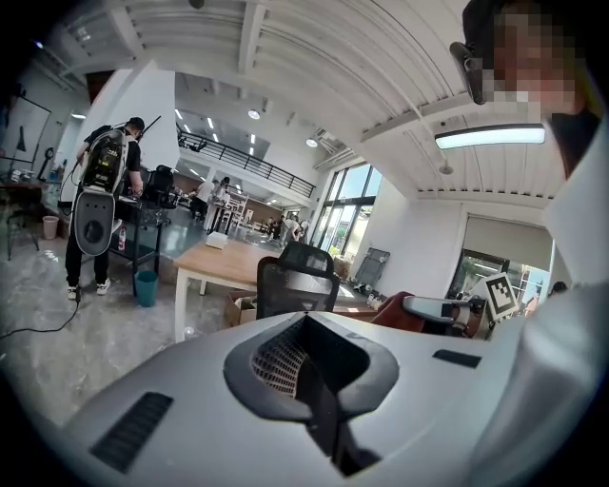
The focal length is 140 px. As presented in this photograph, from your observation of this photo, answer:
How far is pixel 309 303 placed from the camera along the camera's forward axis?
0.817 meters

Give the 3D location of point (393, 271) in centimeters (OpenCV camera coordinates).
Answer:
(200.7, 63.7, 294.1)

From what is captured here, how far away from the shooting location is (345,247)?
5.081m

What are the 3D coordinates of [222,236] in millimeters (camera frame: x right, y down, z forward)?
(-753, -66, 1204)

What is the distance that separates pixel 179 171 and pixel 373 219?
8.241 metres

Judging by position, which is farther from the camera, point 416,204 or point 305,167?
point 305,167

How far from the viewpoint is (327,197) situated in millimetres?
6801

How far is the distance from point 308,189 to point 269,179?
2.088 metres

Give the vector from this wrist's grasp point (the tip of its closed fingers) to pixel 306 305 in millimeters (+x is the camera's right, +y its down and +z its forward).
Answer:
(3, 313, 696)

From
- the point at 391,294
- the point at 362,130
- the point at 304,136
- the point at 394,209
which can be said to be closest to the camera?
the point at 362,130

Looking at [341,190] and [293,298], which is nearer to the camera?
[293,298]

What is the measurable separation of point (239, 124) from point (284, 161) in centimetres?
270.3

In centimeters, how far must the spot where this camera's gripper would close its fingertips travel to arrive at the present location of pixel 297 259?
72.8

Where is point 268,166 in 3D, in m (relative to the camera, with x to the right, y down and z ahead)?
(-1.735, -3.688, 6.323)

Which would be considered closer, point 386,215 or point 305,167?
point 386,215

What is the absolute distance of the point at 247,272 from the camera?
2.897 feet

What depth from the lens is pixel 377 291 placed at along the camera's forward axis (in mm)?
3097

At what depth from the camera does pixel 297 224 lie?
18.036ft

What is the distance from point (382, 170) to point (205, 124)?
7.342 metres

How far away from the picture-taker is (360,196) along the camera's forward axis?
508.4cm

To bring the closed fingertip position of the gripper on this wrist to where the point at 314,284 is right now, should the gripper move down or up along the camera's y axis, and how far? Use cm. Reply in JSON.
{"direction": "down", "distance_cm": 20.0}

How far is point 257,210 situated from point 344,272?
202.45 inches

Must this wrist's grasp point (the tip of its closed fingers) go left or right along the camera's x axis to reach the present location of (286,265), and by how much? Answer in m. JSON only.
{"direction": "left", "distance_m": 0.111}

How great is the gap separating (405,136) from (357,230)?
138.16 inches

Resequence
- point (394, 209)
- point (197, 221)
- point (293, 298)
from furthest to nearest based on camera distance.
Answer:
point (197, 221)
point (394, 209)
point (293, 298)

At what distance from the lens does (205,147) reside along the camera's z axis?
16.310 feet

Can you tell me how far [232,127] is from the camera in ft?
16.415
